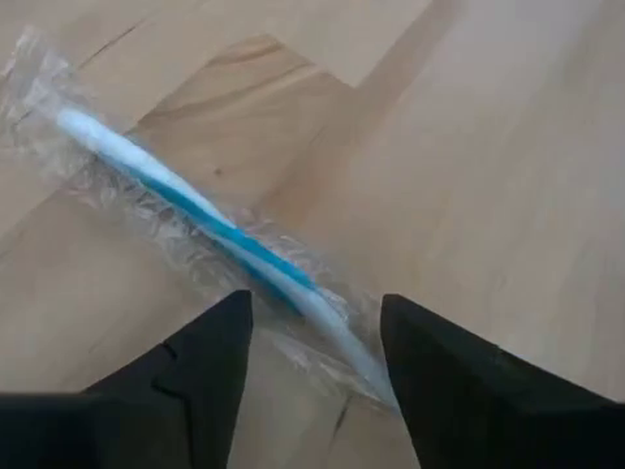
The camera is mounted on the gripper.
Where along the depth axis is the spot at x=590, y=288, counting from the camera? 12.7 cm.
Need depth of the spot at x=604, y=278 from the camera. Around 13.0 cm.
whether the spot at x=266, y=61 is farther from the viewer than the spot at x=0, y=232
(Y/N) Y
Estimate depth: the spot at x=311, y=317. The camera is 10.3 cm from the spot at x=311, y=317.
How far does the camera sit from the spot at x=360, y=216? 11.9 cm or so.
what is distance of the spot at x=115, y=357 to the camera 8.9 cm from the camera.
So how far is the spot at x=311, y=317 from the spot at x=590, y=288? I get 8.4 cm.
